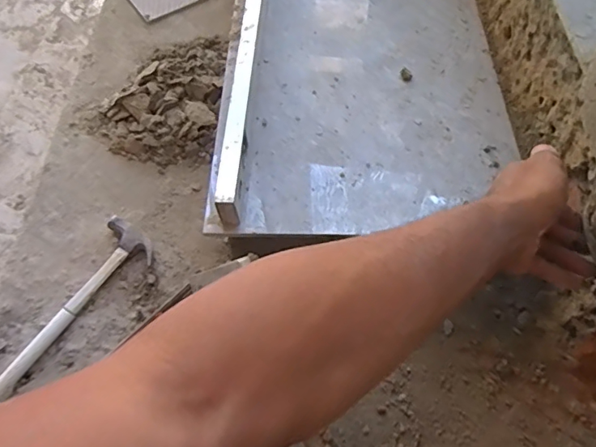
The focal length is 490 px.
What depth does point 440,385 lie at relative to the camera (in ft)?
1.735

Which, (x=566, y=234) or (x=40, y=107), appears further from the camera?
(x=40, y=107)

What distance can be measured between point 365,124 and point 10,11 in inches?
42.95

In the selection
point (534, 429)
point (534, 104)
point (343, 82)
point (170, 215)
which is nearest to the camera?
point (534, 429)

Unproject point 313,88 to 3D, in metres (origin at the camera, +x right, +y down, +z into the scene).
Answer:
(0.021, -0.180, 0.630)

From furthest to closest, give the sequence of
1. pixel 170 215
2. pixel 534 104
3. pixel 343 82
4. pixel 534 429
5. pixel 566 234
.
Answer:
pixel 170 215
pixel 343 82
pixel 534 104
pixel 534 429
pixel 566 234

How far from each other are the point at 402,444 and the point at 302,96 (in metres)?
0.402

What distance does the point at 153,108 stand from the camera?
0.836m

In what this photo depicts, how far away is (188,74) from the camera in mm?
853

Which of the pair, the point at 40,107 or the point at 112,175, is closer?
the point at 112,175

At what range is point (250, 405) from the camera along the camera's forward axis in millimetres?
258

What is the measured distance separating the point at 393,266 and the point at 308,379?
8.3cm

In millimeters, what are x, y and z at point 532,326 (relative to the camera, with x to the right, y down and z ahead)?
(249, 105, 542)

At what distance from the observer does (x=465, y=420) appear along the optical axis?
0.516 meters

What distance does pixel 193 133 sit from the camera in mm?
821

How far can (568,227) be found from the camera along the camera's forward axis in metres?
0.462

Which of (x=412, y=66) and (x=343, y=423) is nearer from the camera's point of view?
(x=343, y=423)

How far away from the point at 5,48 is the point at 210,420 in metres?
1.237

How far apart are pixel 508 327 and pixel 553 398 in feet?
0.247

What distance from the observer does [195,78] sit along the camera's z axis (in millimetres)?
851

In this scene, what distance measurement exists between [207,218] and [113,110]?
0.425m

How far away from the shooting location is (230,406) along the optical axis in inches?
9.97

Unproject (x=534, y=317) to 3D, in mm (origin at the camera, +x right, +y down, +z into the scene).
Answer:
(252, 96, 543)
